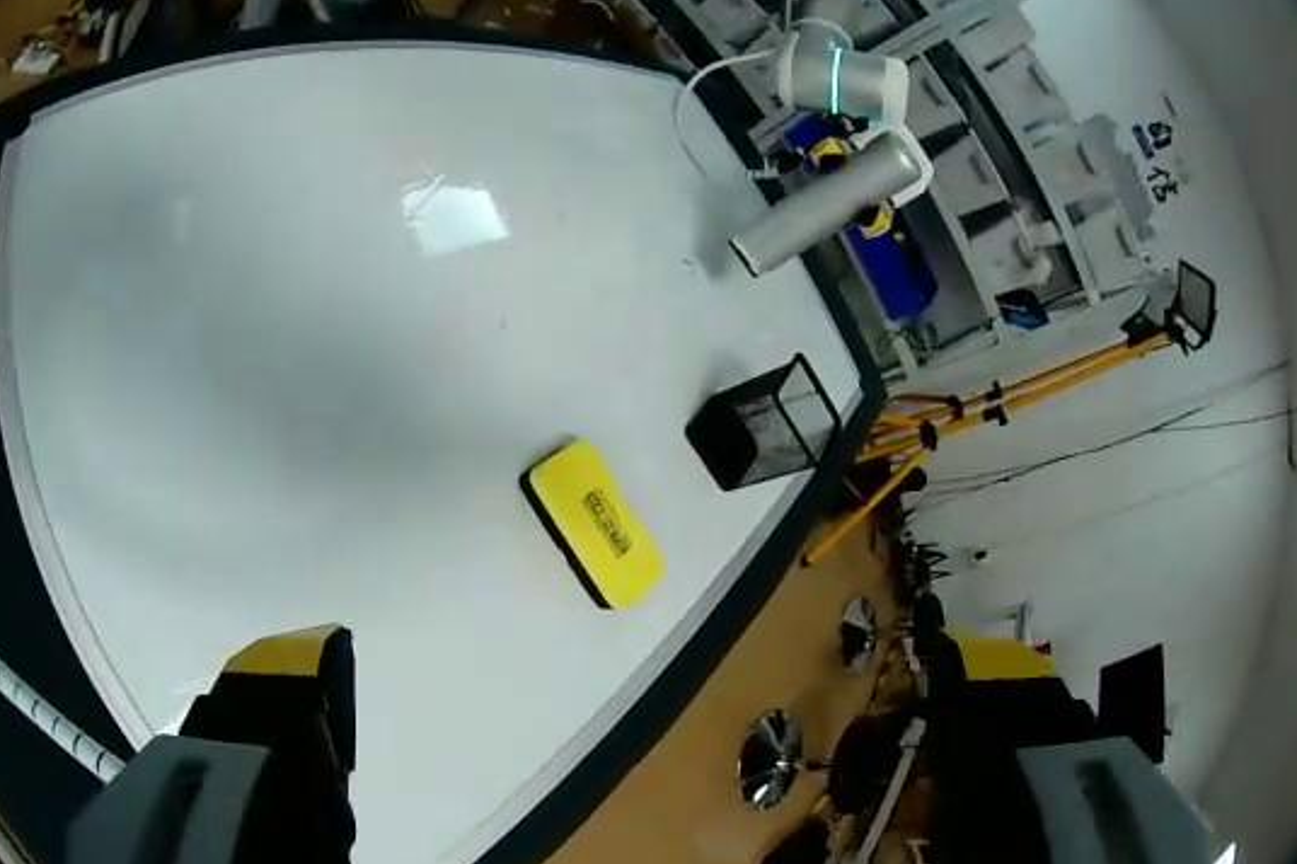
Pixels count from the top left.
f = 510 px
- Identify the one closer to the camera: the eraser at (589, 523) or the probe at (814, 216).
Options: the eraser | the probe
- the eraser
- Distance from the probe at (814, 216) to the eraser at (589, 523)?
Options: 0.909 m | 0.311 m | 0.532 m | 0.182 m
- 0.311 m
